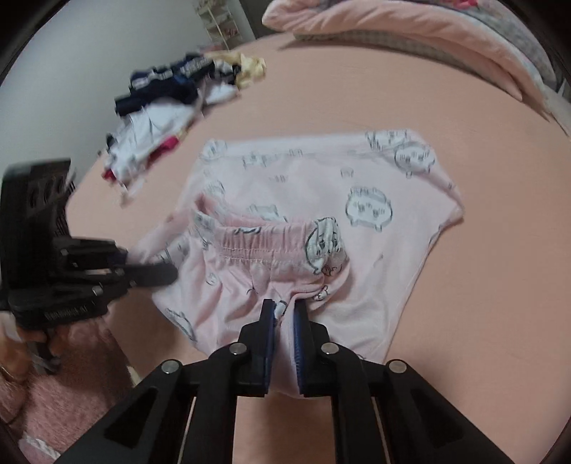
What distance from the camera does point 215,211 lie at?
153 mm

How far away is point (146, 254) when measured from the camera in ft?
0.518

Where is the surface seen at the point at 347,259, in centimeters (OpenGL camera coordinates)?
(3.9, -0.6, -12.9)

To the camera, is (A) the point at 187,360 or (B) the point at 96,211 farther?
(B) the point at 96,211

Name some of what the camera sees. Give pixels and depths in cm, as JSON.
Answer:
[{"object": "elastic waistband", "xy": [257, 238], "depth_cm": 12.2}]

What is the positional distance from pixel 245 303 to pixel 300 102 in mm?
303

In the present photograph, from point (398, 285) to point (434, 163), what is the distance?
11.3 centimetres

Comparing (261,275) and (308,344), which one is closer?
(308,344)

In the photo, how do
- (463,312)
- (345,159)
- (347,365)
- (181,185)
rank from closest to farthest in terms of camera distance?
1. (347,365)
2. (463,312)
3. (345,159)
4. (181,185)

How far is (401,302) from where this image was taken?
0.402ft

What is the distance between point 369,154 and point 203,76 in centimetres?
40.9

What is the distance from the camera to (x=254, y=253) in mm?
124

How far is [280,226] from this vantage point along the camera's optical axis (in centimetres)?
11.8

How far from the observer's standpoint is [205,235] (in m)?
0.147

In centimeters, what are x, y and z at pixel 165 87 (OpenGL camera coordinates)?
(-24.8, 33.9, -32.1)

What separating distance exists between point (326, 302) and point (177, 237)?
0.393ft

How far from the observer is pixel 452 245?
0.427 ft

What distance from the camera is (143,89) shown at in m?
0.319
